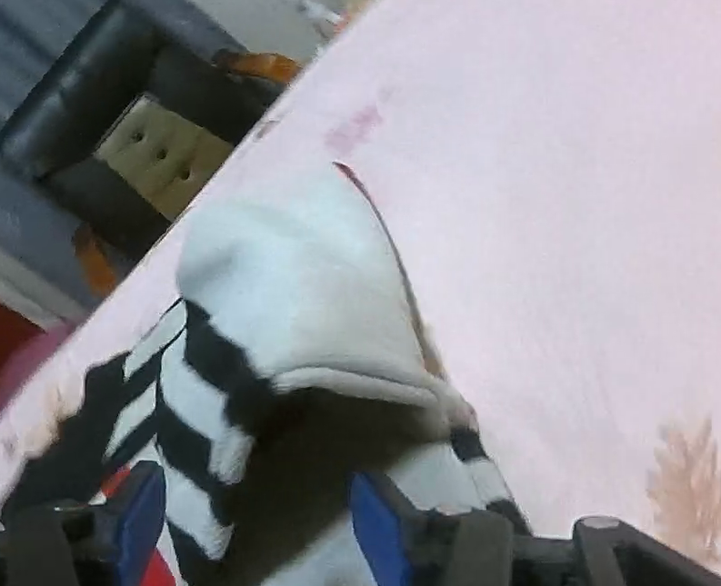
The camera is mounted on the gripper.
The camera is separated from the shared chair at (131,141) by 132.7 cm.
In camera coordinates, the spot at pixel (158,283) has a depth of 46.0 cm.
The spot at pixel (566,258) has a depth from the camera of 21.6 cm.
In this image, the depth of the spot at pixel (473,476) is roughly 18.8 cm.
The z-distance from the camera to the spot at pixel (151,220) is 136.0 cm.
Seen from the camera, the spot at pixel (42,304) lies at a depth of 165.0 cm.
